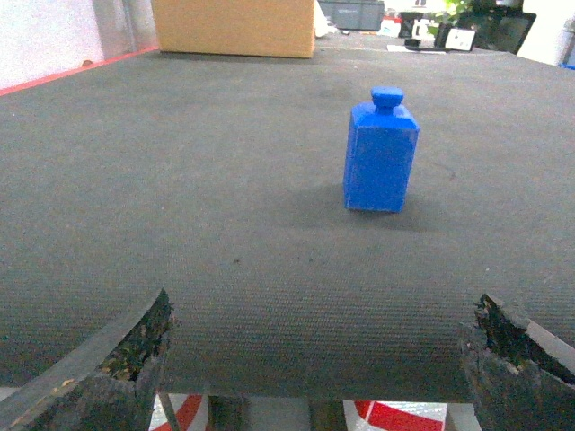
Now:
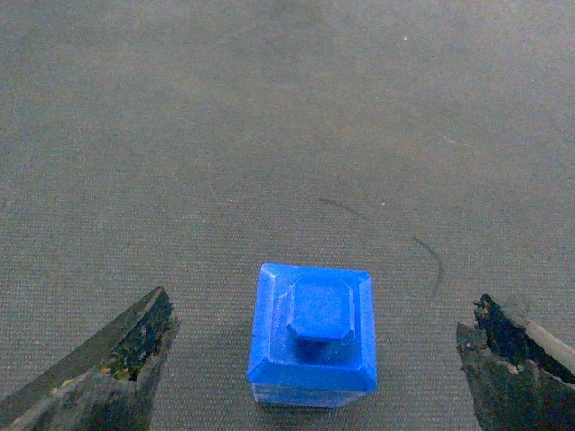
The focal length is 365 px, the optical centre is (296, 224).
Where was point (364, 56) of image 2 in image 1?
hidden
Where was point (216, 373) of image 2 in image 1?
[321, 197]
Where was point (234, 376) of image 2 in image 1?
[332, 198]
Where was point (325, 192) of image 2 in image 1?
hidden
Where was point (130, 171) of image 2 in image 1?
[251, 140]
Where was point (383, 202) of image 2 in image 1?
hidden
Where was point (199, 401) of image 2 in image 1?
[313, 204]
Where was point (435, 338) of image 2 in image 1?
[452, 191]
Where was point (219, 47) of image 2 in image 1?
[291, 106]
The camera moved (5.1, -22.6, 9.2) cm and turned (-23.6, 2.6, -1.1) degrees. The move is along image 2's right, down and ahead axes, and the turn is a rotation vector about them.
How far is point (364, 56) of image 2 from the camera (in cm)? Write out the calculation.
Match in image 1: hidden, so can't triangulate
Depth ~ 37.3 cm
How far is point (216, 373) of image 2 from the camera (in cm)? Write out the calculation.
Match in image 1: (321, 197)
Lens distortion: small
Corrected for the turn = (321, 197) rotated by (23.6, -2.6, 1.1) degrees = (308, 32)
Parallax in y = 32 - 373 = -341 px
Pixels from centre = 32 - 224 = -192 px
Depth = (focal length * move down - pixels from centre * move ahead) / parallax = (365 * (-22.6) - (-192) * 9.2) / (-341) = (-8249 - (-1766.4)) / (-341) = -6482.6 / (-341) = 19.0 cm
